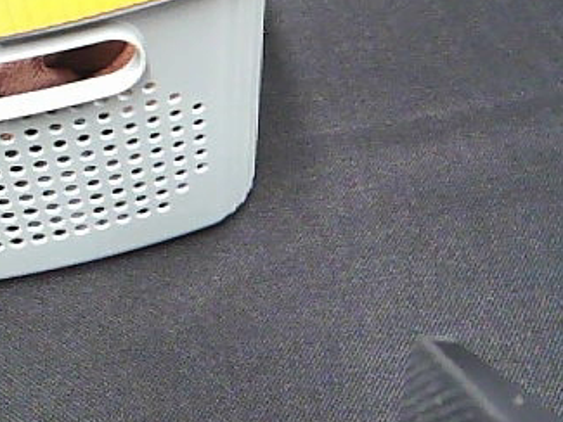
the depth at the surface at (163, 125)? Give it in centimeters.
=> 35.8
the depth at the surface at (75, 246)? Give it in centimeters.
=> 40.4
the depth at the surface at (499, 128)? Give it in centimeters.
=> 49.4
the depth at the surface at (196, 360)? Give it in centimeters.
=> 39.7
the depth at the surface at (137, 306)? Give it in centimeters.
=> 41.3
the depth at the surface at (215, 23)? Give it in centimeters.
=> 32.4
